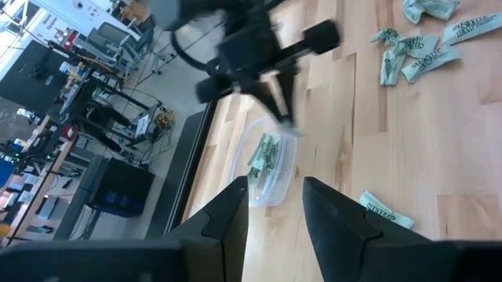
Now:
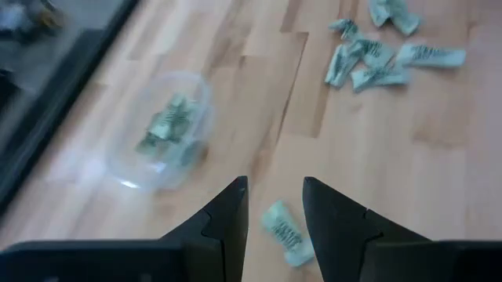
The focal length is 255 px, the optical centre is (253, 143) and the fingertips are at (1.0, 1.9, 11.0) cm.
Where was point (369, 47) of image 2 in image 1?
[411, 43]
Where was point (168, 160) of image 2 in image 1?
[269, 184]
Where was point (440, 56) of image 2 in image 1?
[485, 23]
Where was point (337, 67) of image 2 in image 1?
[388, 69]
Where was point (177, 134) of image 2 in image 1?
[273, 162]
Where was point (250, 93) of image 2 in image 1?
[321, 115]
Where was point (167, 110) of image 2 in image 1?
[260, 147]
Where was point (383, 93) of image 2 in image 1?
[438, 75]
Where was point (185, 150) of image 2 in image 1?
[279, 173]
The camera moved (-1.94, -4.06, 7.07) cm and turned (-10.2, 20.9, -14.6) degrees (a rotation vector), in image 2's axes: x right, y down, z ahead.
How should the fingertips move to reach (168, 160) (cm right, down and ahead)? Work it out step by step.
In image 1: (269, 184)
Lens distortion: small
Corrected for the turn = (269, 184) rotated by (10.2, -20.9, 14.6) degrees = (169, 130)
Parallax in y = 130 - 160 = -30 px
Pixels from centre = 130 - 143 = -13 px
Depth = (focal length × move down - pixels from centre × move ahead) / parallax = (255 × (-4.06) - (-13) × 7.07) / (-30) = (-1035.3 - (-91.91)) / (-30) = -943.39 / (-30) = 31.4 cm
Right of the camera = (x - centre x) × depth / focal length = (168 - 253) × 31.4 / 255 = -10.5 cm
Down from the camera = (y - centre y) × depth / focal length = (160 - 143) × 31.4 / 255 = 2.1 cm
From the fingertips = (right, down, depth) - fingertips = (-10.5, 2.1, 31.4) - (1.0, 1.9, 11.0) = (-11.5, 0.2, 20.4) cm
Would closing now pinch that exact spot? no
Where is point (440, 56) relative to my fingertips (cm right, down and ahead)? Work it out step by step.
In image 1: (485, 23)
Lens distortion: small
Corrected for the turn = (485, 23) rotated by (10.2, -20.9, 14.6) degrees = (385, 43)
Parallax in x = 385 - 440 = -55 px
Pixels from centre = 385 - 253 = 132 px
Depth = (focal length × move right - pixels from centre × move ahead) / parallax = (255 × (-1.94) - 132 × 7.07) / (-55) = (-494.7 - 933.24) / (-55) = -1427.94 / (-55) = 26.0 cm
Right of the camera ≈ 19.3 cm
Down from the camera ≈ -9.0 cm
From the fingertips = (right, down, depth) - fingertips = (19.3, -9.0, 26.0) - (1.0, 1.9, 11.0) = (18.3, -10.9, 15.0) cm
Would closing now pinch that exact spot? no
